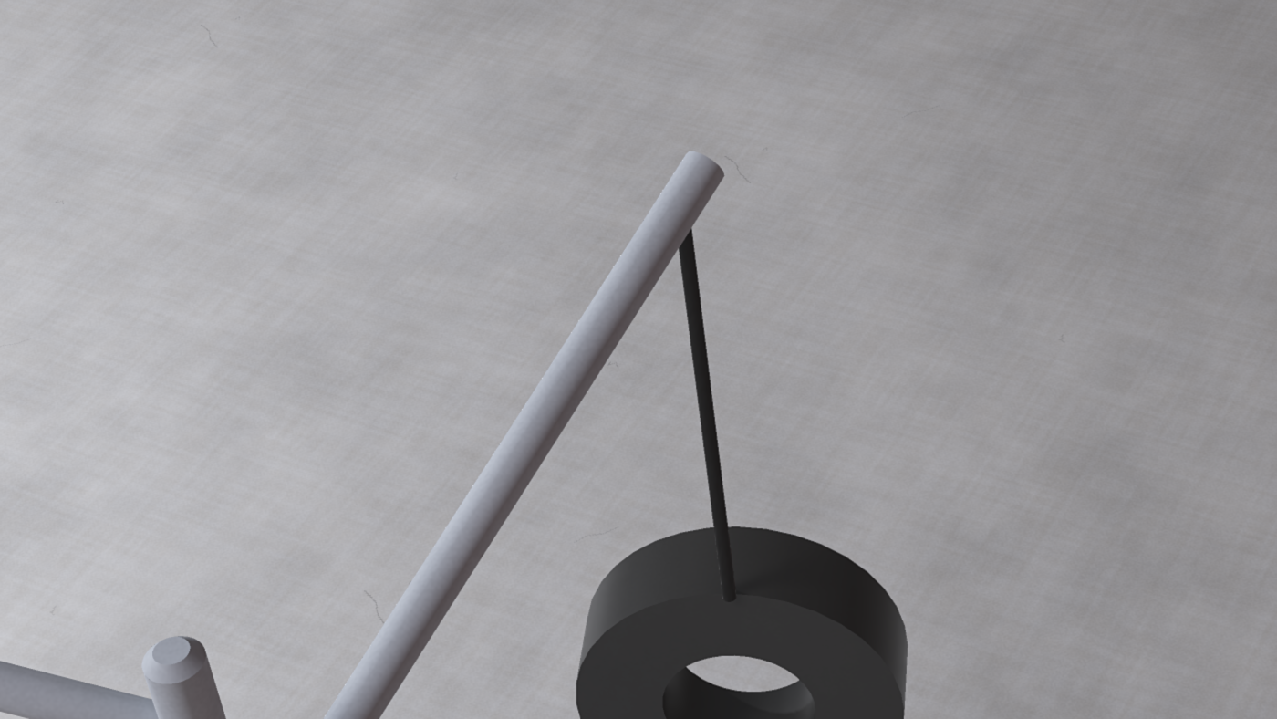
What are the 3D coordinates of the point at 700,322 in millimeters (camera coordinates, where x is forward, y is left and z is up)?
(513, -11, 7)

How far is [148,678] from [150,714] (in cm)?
1.2

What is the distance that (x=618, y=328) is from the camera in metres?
0.486

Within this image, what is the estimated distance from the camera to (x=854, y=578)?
575 millimetres

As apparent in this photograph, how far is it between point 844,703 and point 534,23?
2.010 ft

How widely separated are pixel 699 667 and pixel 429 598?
0.409 meters

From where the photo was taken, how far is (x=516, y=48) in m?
1.136

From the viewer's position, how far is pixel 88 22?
118.5 centimetres

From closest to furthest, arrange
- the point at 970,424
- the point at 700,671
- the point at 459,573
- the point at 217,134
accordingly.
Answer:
1. the point at 459,573
2. the point at 700,671
3. the point at 970,424
4. the point at 217,134

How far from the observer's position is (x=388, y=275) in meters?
1.034

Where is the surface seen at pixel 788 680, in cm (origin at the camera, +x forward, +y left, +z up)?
(86.2, -4.6, -9.8)

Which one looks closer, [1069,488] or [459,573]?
[459,573]

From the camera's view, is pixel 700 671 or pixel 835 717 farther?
pixel 700 671

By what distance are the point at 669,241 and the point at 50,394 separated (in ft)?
1.828

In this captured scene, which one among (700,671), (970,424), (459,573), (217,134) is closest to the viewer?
(459,573)

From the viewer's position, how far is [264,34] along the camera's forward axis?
116.4 cm

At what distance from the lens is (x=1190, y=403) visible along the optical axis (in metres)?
0.936

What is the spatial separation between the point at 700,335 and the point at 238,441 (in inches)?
19.05

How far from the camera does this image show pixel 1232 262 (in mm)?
988

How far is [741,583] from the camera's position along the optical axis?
563 mm

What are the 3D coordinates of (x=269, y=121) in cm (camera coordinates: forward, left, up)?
(111.6, 14.7, 9.4)

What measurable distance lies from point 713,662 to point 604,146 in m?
0.275
